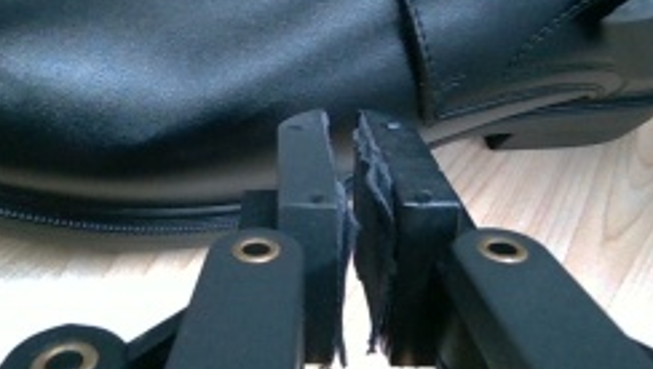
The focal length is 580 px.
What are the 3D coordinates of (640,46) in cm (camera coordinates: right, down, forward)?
(7.1, -3.1, 13.5)

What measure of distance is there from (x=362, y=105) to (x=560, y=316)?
0.268 ft

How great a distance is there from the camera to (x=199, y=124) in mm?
120

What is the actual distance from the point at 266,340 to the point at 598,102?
158 mm

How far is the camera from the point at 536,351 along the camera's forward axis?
0.058 m

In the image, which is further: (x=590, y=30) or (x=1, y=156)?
(x=590, y=30)

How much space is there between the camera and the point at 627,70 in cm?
14.3

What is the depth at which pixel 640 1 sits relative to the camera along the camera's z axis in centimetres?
13.1

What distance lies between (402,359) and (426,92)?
74 millimetres

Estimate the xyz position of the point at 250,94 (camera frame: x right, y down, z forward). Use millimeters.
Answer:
(-17, -19, 123)

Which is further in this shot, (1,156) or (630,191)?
(630,191)

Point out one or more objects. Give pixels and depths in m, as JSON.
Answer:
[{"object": "shoe", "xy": [159, 60], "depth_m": 0.128}]

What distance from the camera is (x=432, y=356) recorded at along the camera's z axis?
8.9 cm

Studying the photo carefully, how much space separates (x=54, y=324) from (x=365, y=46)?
10.6cm

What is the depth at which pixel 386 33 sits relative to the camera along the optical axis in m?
0.138

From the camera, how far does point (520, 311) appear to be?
2.52 inches

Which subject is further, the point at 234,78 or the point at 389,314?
the point at 234,78

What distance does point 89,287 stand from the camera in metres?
0.155
